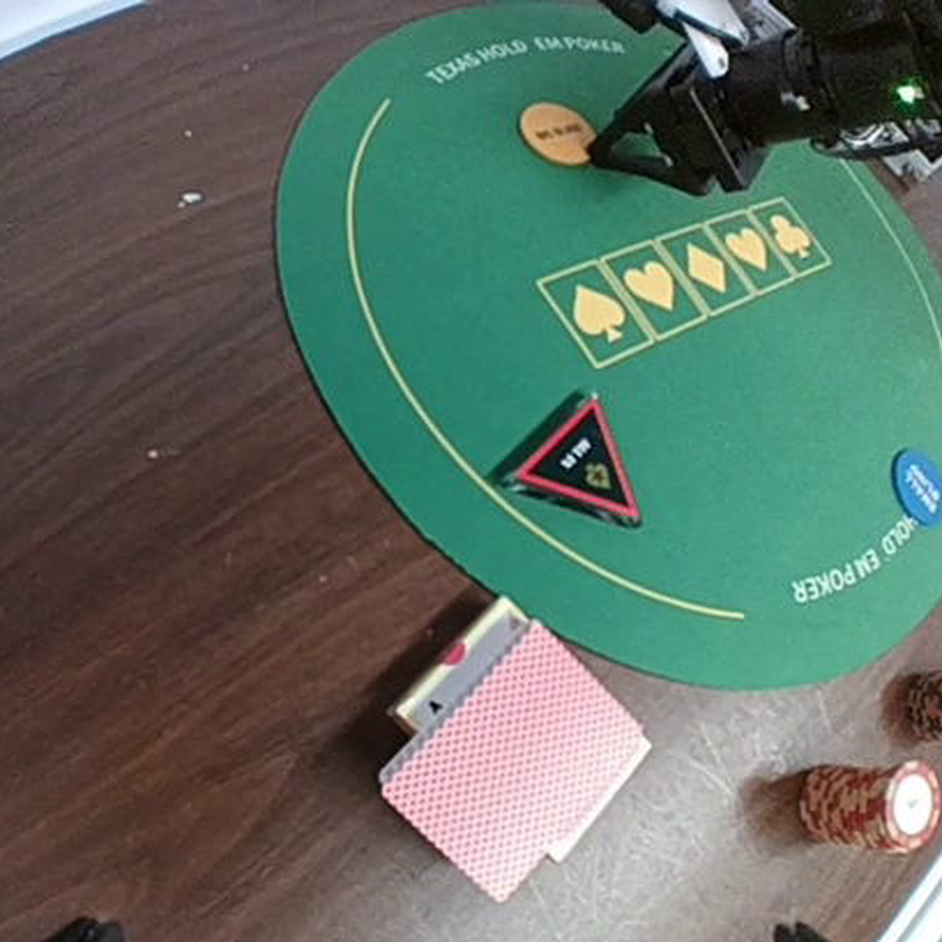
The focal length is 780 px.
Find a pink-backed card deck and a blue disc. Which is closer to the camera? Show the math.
Pink-backed card deck: pixel (517, 754), depth ≈ 28.3 cm
Blue disc: pixel (924, 482), depth ≈ 41.3 cm
Depths: 28.3 < 41.3
Answer: pink-backed card deck
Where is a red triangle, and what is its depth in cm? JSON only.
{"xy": [583, 459], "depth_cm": 34.6}
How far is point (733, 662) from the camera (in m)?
0.352
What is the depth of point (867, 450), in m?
0.408
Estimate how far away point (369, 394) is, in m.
0.340
